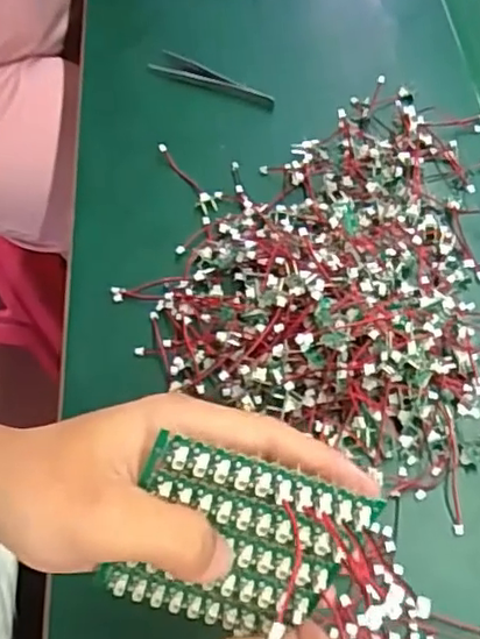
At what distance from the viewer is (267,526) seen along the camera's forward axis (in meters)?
0.253

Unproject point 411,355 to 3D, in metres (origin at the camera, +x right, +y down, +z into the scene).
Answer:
(0.092, 0.019, 0.372)

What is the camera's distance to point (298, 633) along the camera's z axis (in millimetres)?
268

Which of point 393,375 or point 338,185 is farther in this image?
point 338,185

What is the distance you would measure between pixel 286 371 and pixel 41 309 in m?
0.747

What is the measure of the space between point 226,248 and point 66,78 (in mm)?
388

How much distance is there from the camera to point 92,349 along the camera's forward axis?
0.448 metres

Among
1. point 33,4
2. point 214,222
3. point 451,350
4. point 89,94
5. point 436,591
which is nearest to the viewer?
point 436,591

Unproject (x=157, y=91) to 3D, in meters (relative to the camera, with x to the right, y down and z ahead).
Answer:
(-0.064, -0.178, 0.528)

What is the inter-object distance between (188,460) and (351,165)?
284 mm

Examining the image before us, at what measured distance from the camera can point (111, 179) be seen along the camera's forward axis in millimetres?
489

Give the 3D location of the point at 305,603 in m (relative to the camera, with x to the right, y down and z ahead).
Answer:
(0.025, 0.108, 0.276)

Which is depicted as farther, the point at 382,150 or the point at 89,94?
the point at 89,94

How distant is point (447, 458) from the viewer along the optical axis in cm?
38.0

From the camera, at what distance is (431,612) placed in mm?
347

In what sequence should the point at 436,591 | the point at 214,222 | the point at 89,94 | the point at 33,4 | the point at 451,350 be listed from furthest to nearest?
the point at 33,4 > the point at 89,94 > the point at 214,222 > the point at 451,350 > the point at 436,591

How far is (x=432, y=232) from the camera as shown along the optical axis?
43.7 cm

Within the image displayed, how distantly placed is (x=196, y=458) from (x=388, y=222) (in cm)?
24.7

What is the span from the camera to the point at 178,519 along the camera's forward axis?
0.238 m

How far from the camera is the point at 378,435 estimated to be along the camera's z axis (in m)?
0.383

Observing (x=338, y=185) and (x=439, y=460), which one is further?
(x=338, y=185)

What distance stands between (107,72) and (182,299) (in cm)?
23.3

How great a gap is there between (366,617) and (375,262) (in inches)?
7.12
